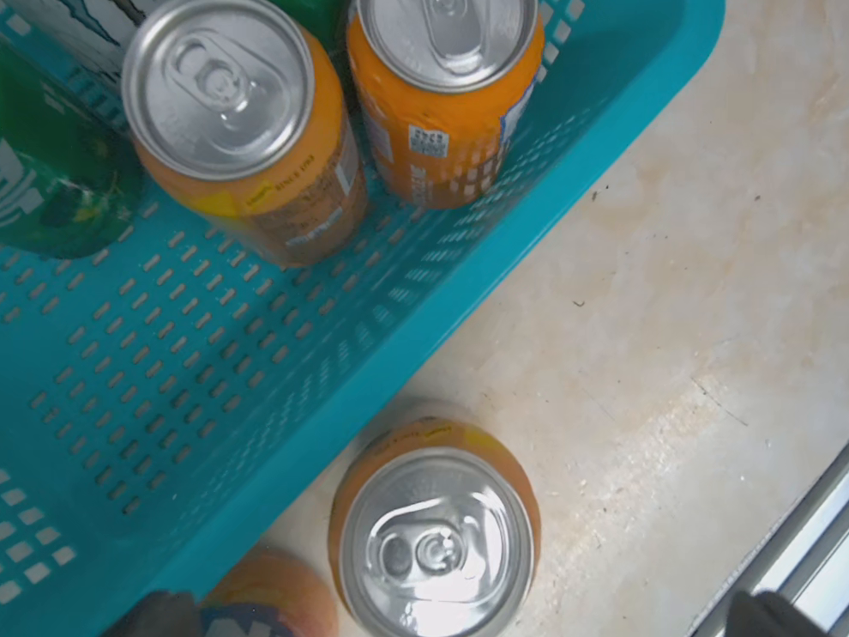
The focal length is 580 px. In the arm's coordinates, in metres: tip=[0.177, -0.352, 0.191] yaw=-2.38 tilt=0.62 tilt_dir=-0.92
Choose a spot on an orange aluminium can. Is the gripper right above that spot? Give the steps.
Orange aluminium can: at (433, 527)
Going straight down, the gripper lands at: (425, 510)
Offset right in the picture ≈ 0.002 m
Offset up in the picture ≈ -0.004 m
Picture right, in the arm's axes = (cos(yaw), sin(yaw)) = (cos(-2.38), sin(-2.38)) = (-0.724, -0.690)
Picture up, in the arm's axes = (-sin(yaw), cos(yaw)) = (0.690, -0.724)
Move = offset right × picture right + offset up × picture up = 0.002 × (-0.724, -0.690) + (-0.004) × (0.690, -0.724) = (-0.004, 0.002) m
Goal = tip + move = (0.177, -0.352) + (-0.004, 0.002) = (0.173, -0.350) m
Distance to move = √((-0.004)² + 0.002²) = 0.004 m
Lined up (within 0.02 m)? 0.004 < 0.02, so yes
